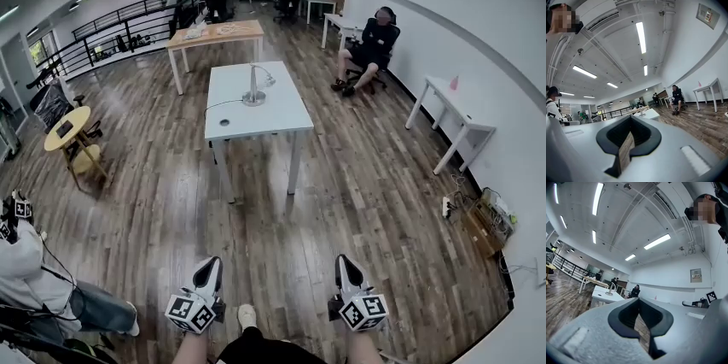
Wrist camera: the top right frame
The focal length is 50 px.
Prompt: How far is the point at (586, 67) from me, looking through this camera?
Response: 2.135 m

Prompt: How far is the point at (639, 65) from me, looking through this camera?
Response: 3.550 m

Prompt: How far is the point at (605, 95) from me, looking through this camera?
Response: 5.521 m

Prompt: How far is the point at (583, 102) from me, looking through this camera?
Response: 4.049 m

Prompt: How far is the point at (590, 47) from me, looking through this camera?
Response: 1.339 m

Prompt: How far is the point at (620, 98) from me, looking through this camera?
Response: 5.226 m

